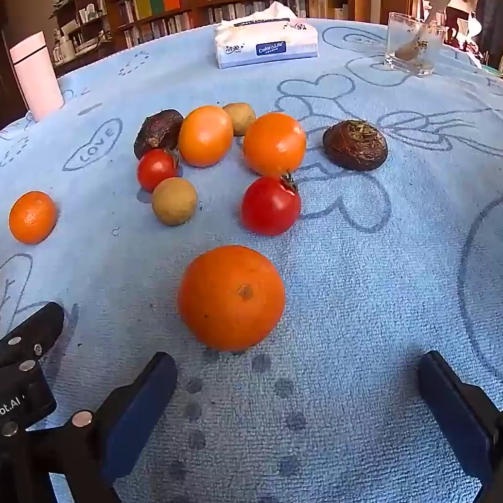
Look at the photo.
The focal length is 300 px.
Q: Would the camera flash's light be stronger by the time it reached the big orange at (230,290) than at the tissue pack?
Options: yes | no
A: yes
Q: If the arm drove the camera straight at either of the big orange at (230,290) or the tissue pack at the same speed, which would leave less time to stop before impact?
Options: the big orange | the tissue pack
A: the big orange
